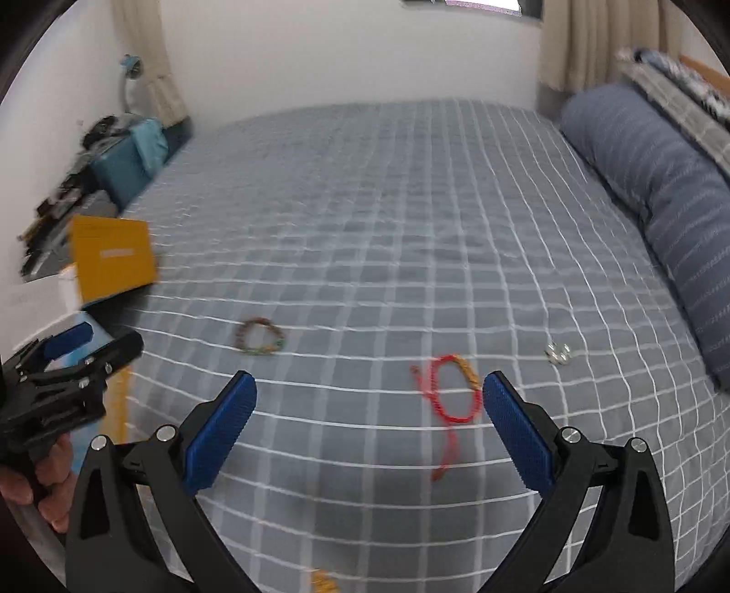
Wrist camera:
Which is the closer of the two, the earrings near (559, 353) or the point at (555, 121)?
the earrings near (559, 353)
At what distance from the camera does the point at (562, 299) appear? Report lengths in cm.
31.1 centimetres
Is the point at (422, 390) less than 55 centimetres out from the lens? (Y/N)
Y
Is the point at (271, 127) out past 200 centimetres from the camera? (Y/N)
N
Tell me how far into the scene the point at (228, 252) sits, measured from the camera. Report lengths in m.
0.433 metres
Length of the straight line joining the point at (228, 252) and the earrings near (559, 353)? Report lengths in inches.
19.9 inches
